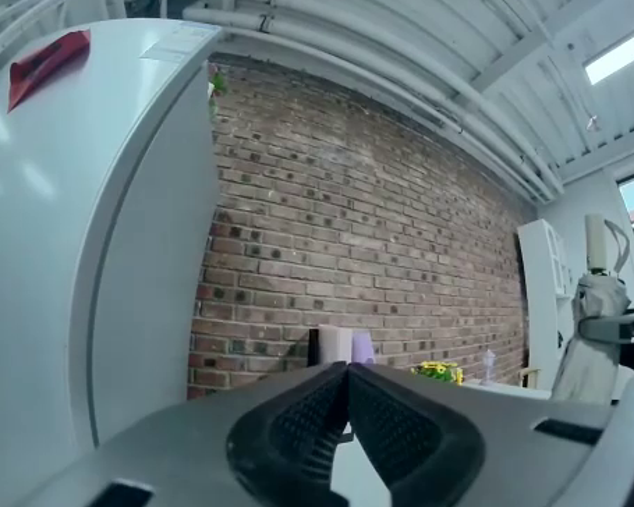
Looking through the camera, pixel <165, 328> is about 40.0 cm away.
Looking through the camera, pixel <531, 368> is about 109.0 cm away.
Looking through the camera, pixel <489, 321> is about 115.8 cm away.
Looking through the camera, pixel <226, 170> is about 88.8 cm away.
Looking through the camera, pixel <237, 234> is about 83.5 cm away.
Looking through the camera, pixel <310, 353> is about 77.3 cm away.
